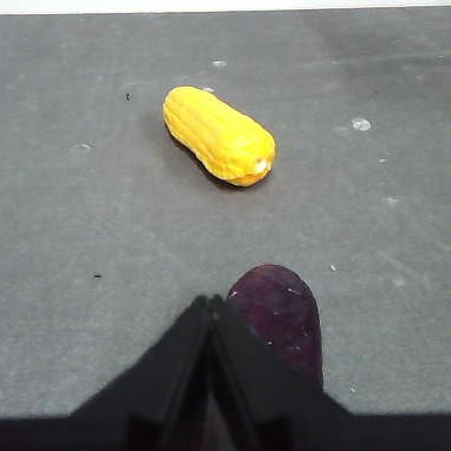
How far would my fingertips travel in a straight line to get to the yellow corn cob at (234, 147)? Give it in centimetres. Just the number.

24.0

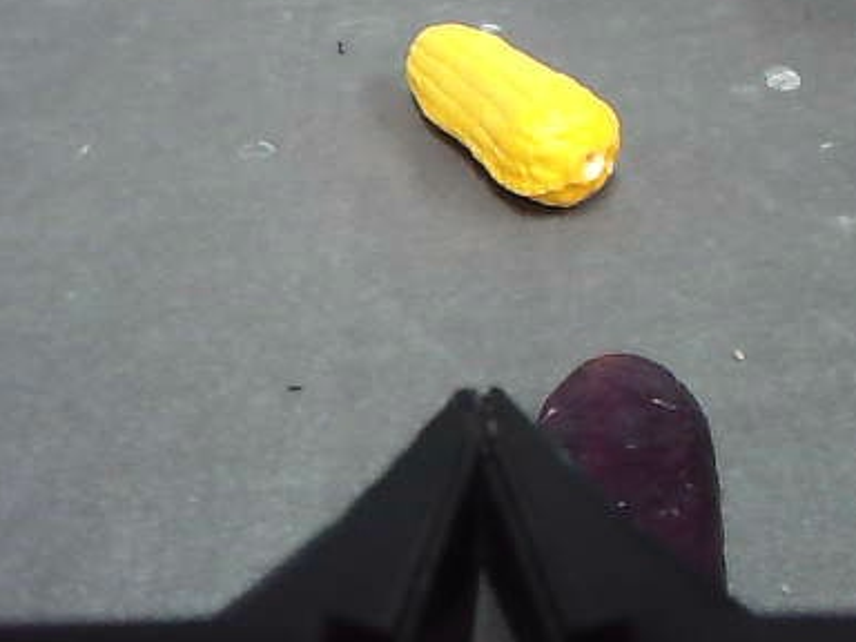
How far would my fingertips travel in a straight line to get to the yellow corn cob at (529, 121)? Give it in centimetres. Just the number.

24.6

